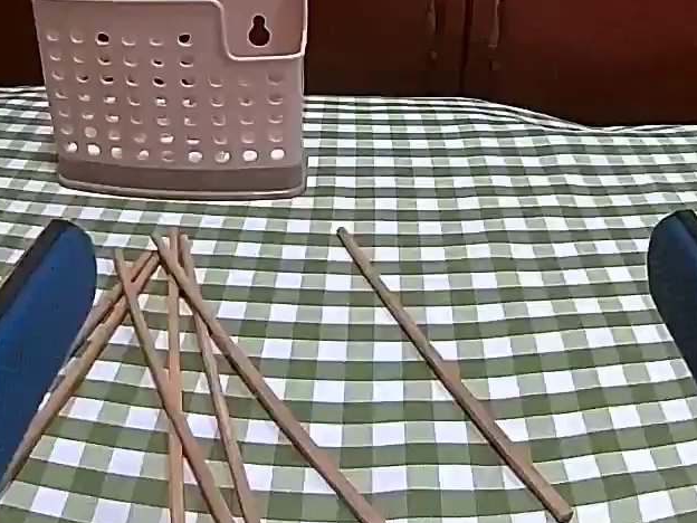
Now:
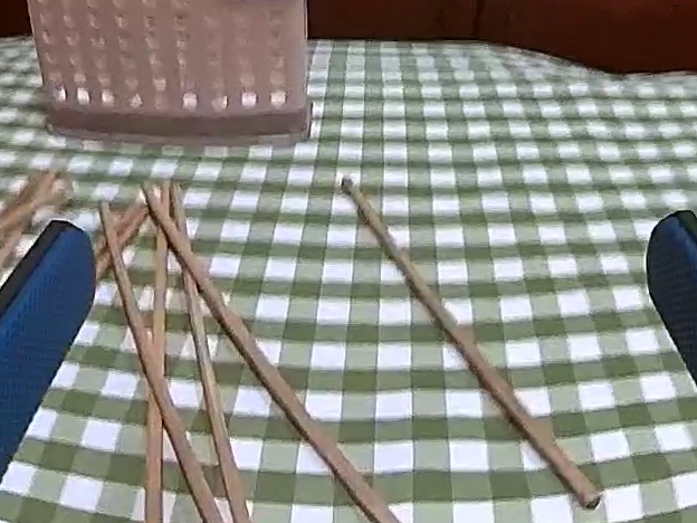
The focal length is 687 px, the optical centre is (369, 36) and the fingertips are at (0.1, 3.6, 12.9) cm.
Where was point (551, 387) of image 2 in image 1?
[529, 417]
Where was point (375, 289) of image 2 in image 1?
[370, 331]
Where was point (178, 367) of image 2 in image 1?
[193, 401]
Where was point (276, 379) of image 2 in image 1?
[282, 411]
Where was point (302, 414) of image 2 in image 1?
[306, 441]
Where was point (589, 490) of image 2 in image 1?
[563, 507]
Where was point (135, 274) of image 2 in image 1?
[150, 317]
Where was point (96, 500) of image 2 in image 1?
[124, 519]
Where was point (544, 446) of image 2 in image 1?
[522, 469]
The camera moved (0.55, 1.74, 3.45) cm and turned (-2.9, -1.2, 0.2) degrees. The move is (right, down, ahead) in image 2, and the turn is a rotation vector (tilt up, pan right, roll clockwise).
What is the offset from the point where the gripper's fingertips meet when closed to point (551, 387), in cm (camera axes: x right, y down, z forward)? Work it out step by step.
Same point in image 1: (529, 417)
Lens distortion: too large to triangulate
Depth ≈ 26.3 cm
Right of the camera ≈ 7.9 cm
Down from the camera ≈ 15.2 cm
Offset = (right, down, depth) - fingertips = (7.9, 15.2, 26.3) - (0.1, 3.6, 12.9) = (7.8, 11.6, 13.4) cm
Is that point where the fingertips would close? no
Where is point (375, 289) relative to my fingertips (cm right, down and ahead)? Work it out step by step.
Same point in image 1: (370, 331)
Lens distortion: significant, but it mostly cancels in the depth
Corrected for the turn = (370, 331) rotated by (2.9, 1.2, -0.2) degrees = (385, 291)
Parallax in x = 385 - 375 = 10 px
Pixels from centre = 385 - 369 = 16 px
Depth = (focal length × move right - pixels from centre × move ahead) / parallax = (687 × 0.55 - 16 × 3.45) / 10 = (377.85 - 55.2) / 10 = 322.65 / 10 = 32.3 cm
Right of the camera ≈ 0.3 cm
Down from the camera ≈ 12.5 cm
Offset = (right, down, depth) - fingertips = (0.3, 12.5, 32.3) - (0.1, 3.6, 12.9) = (0.2, 8.9, 19.4) cm
Is that point where the fingertips would close? no
